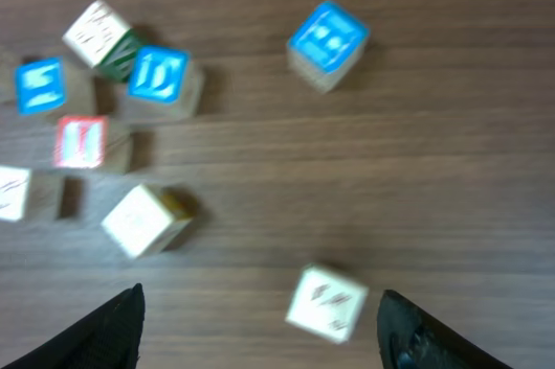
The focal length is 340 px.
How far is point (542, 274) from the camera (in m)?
0.19
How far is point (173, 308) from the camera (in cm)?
21.1
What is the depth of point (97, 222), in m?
0.22
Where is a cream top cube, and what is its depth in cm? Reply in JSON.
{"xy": [92, 36], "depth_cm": 20.5}
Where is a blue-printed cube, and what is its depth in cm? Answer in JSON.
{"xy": [167, 76], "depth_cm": 19.1}
